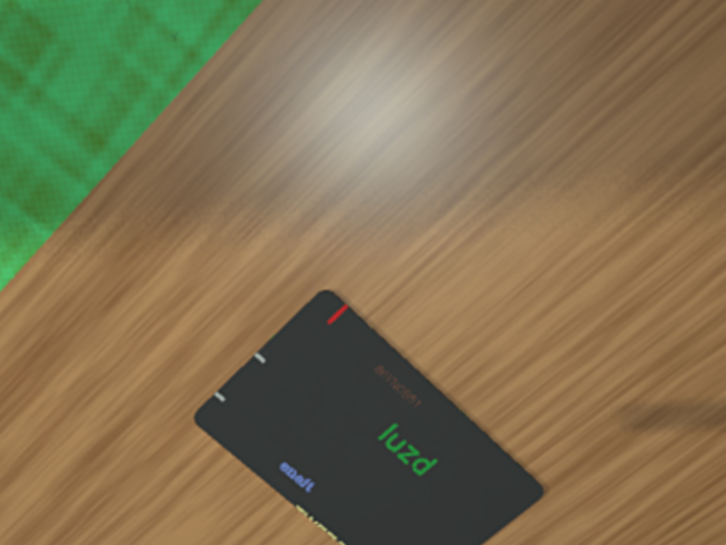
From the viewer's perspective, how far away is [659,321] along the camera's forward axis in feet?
0.64

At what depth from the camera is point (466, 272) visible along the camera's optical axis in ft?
0.63

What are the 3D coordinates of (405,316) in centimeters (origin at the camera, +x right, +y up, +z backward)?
(1.1, -1.2, -19.6)

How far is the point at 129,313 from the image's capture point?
197 mm

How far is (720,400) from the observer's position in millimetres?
203

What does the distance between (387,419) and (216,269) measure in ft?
0.20

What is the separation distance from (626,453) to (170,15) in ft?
0.53

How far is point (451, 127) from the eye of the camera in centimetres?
18.2

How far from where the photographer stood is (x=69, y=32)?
0.582 ft

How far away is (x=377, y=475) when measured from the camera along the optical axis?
21.0 centimetres

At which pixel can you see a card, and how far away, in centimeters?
(367, 447), 20.7 centimeters

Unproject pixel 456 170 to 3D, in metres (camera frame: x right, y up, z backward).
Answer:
(0.022, 0.024, -0.185)

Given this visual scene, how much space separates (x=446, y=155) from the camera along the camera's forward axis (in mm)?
184
